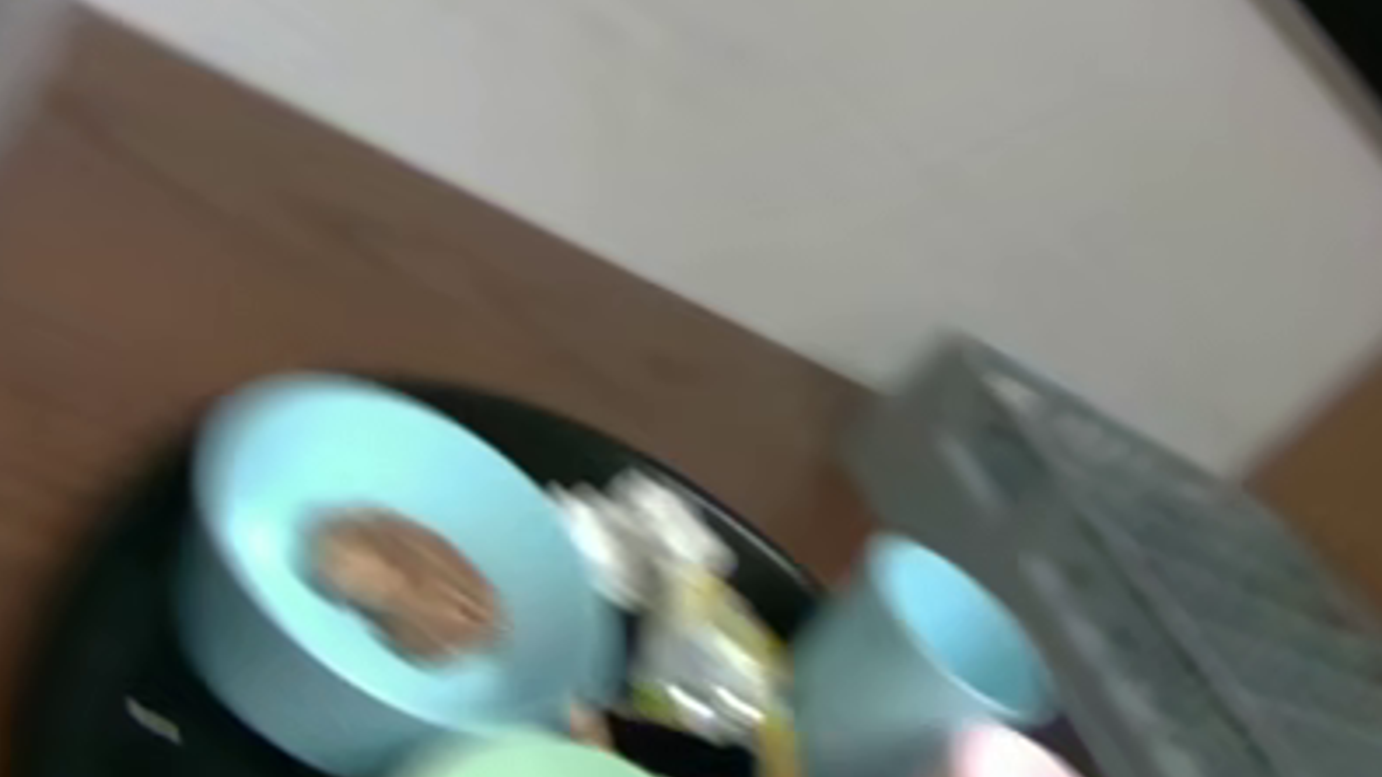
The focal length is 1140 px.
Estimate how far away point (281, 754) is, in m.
0.293
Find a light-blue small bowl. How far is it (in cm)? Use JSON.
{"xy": [320, 446], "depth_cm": 34.4}
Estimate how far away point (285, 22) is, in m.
0.549
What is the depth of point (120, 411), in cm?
34.9
